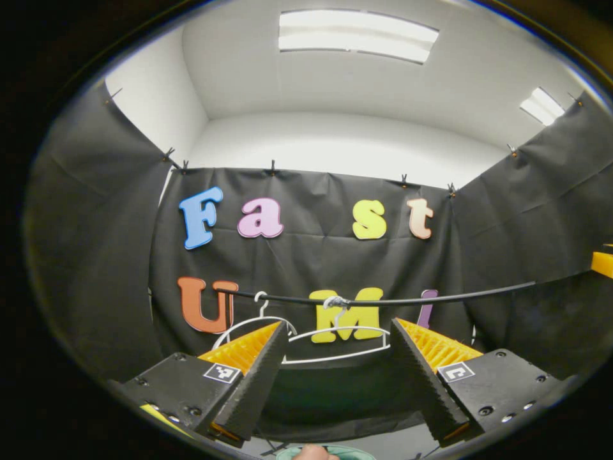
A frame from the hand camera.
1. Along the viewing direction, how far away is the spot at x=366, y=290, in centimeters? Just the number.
83
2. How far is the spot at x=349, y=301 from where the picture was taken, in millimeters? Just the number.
411
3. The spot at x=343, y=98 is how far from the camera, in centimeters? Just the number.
168
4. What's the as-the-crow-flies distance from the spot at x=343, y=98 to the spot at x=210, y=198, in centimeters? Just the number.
176
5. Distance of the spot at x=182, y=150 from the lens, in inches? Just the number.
62
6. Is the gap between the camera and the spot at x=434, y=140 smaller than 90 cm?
no
